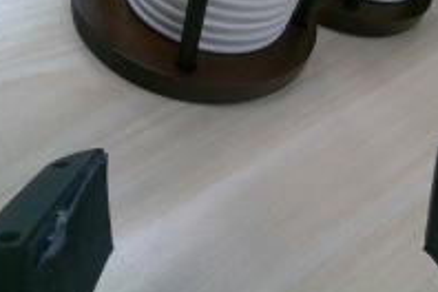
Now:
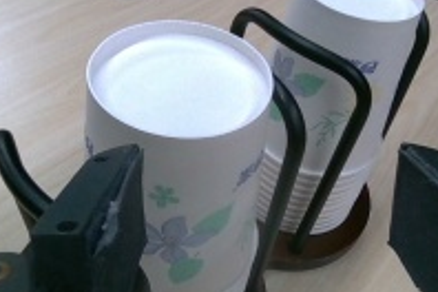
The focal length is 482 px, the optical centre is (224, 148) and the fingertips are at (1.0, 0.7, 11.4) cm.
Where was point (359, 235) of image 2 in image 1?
[420, 17]
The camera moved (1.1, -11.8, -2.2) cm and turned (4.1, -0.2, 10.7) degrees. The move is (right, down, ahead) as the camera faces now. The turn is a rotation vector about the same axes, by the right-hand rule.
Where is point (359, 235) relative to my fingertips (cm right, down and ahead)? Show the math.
Match in image 1: (420, 17)
Lens distortion: small
Corrected for the turn = (420, 17) rotated by (-4.1, 0.2, -10.7) degrees = (394, 20)
Disparity in y = 20 - 235 = -215 px
Pixels from centre = 20 - 148 = -128 px
Depth = (focal length · move down - pixels from centre · move ahead) / disparity = (482 · (-11.8) - (-128) · (-2.2)) / (-215) = (-5687.6 - 281.6) / (-215) = -5969.2 / (-215) = 27.8 cm
Right of the camera = (x - centre x) · depth / focal length = (359 - 224) · 27.8 / 482 = 7.8 cm
Down from the camera = (y - centre y) · depth / focal length = (235 - 148) · 27.8 / 482 = 5.0 cm
From the fingertips = (right, down, depth) - fingertips = (7.8, 5.0, 27.8) - (1.0, 0.7, 11.4) = (6.8, 4.3, 16.4) cm
Between the fingers? no
